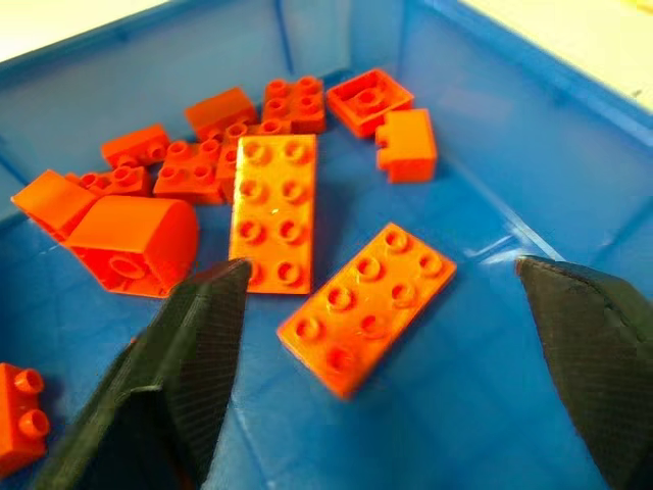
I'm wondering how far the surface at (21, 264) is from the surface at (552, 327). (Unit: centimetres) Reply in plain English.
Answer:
Somewhere around 20.4 cm.
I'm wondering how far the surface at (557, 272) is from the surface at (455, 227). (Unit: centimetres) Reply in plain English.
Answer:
Somewhere around 8.5 cm.
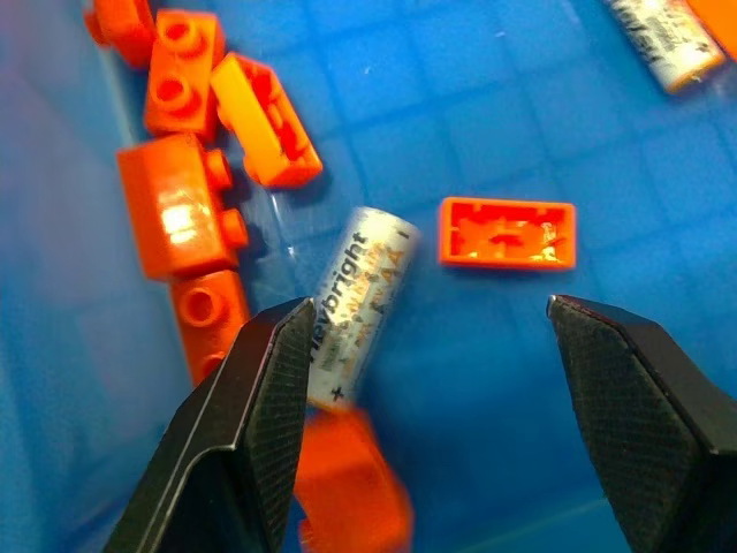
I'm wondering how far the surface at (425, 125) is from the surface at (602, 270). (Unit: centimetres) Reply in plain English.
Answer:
Somewhere around 6.6 cm.
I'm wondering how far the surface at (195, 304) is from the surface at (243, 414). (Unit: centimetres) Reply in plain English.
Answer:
Somewhere around 5.5 cm.
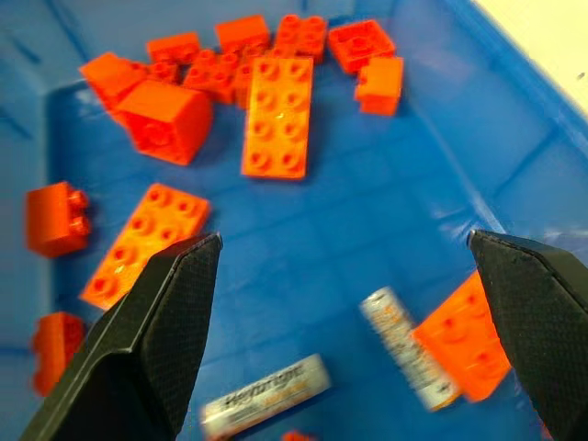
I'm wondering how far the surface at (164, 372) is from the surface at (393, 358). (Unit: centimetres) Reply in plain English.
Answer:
Somewhere around 11.3 cm.
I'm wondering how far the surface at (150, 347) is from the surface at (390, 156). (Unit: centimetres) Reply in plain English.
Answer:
Somewhere around 17.1 cm.
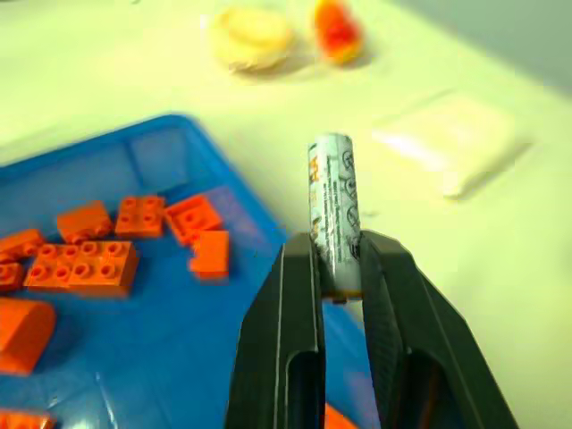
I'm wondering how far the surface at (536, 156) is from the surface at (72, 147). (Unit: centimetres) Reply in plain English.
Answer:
Somewhere around 39.0 cm.
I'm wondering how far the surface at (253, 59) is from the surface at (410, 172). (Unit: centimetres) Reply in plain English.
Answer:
Somewhere around 20.9 cm.
